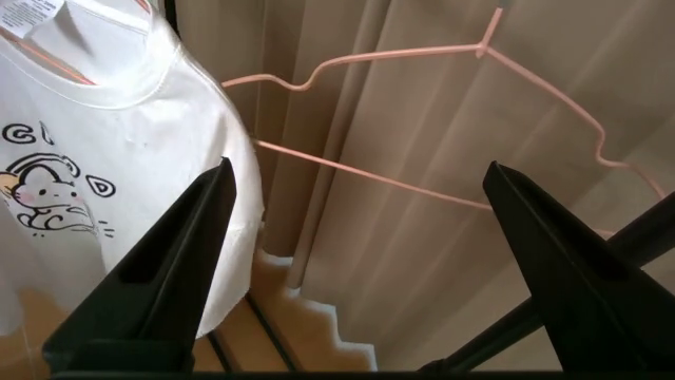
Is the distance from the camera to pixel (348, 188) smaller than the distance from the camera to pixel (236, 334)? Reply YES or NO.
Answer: YES
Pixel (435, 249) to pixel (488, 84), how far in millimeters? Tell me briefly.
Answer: About 393 mm.
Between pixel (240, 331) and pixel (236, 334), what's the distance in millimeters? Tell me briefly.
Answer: About 15 mm, straight-line.
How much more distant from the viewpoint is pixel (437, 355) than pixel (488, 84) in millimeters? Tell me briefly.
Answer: Depth difference is 351 mm.
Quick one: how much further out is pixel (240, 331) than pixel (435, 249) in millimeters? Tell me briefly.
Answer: Close to 361 mm.
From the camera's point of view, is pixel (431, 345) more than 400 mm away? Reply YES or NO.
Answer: YES
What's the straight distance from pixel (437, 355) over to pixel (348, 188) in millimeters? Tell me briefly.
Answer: My estimate is 474 mm.
